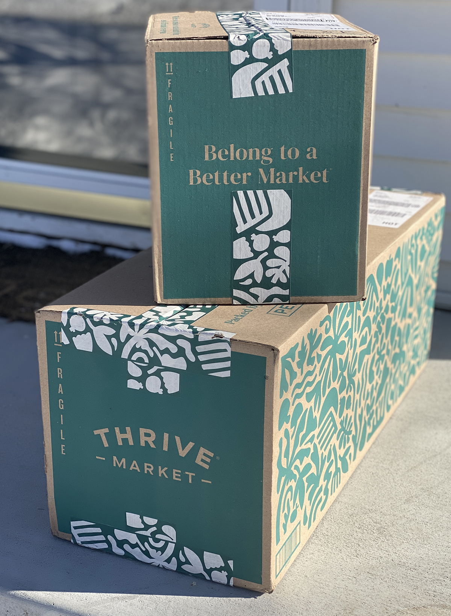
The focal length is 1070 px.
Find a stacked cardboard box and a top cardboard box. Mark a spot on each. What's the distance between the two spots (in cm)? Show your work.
Stacked cardboard box: pixel (228, 406), depth ≈ 127.8 cm
Top cardboard box: pixel (259, 157), depth ≈ 129.2 cm
Offset in the image plane ≈ 30.3 cm
Depth offset = 129.2 − 127.8 = 1.4 cm
Straight-line distance = √(offset in the image plane² + depth offset²) = √(30.3² + 1.4²) = 30.3 cm
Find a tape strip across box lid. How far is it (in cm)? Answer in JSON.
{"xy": [152, 344], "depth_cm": 128.7}
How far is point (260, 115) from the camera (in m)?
1.276
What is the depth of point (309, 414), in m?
1.359
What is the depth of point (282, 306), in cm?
135.0
